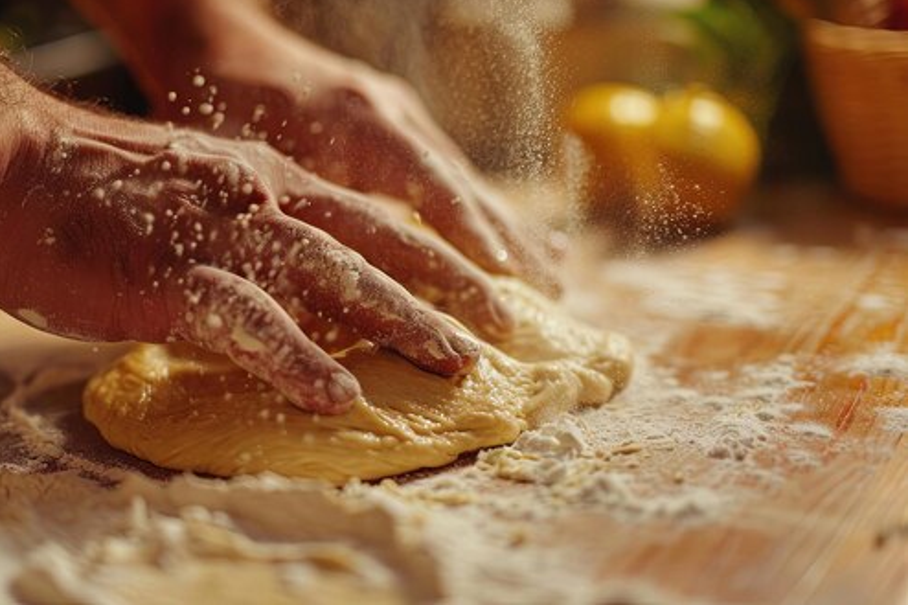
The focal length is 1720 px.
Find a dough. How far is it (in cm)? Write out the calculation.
Position in the image: (375, 427)
Edge pixels: (100, 427), (629, 372)
Size in the image = sqrt((629 - 100)**2 + (427 - 372)**2) = 532 px
Real size ~ 18.5 cm
Distance from the camera = focal length * real size / size in the image = 1720 * 18.5 / 532 = 59.8 cm
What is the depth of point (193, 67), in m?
0.749
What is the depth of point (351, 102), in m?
0.700
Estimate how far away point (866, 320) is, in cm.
69.9
